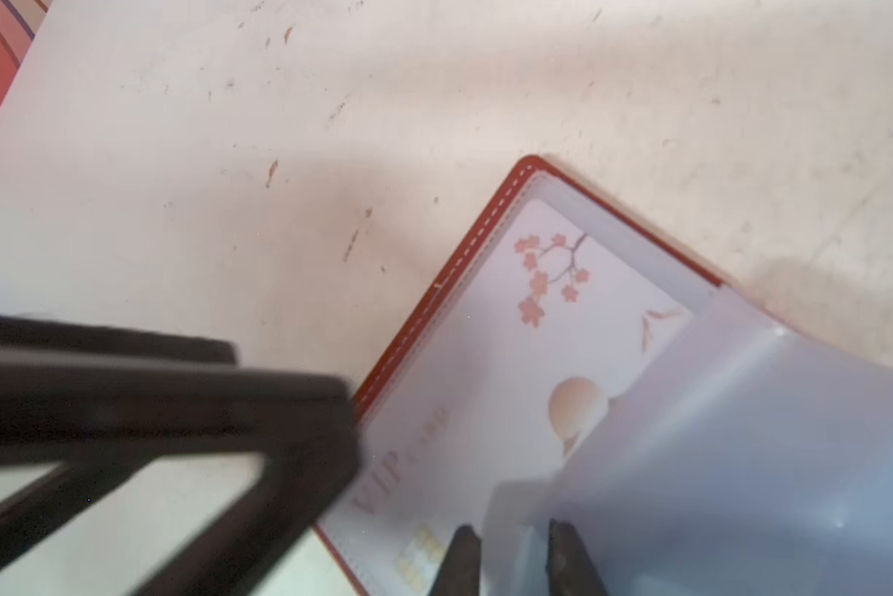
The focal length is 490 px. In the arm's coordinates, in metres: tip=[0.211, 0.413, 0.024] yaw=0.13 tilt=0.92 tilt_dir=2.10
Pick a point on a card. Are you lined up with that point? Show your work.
Card: pixel (520, 366)
Going straight down, the gripper lands at: (515, 547)
Gap right in the image ≈ 0.002 m
Gap up in the image ≈ 0.034 m
Image right, in the arm's axes = (cos(yaw), sin(yaw)) = (cos(0.13), sin(0.13)) = (0.992, 0.130)
Image up, in the arm's axes = (-sin(yaw), cos(yaw)) = (-0.130, 0.992)
Move = gap right × image right + gap up × image up = 0.002 × (0.992, 0.130) + 0.034 × (-0.130, 0.992) = (-0.002, 0.034) m
New position = tip + move = (0.211, 0.413) + (-0.002, 0.034) = (0.209, 0.447) m
Distance to move = √((-0.002)² + 0.034²) = 0.034 m
Lined up (within 0.02 m)? 0.034 ≥ 0.02, so no
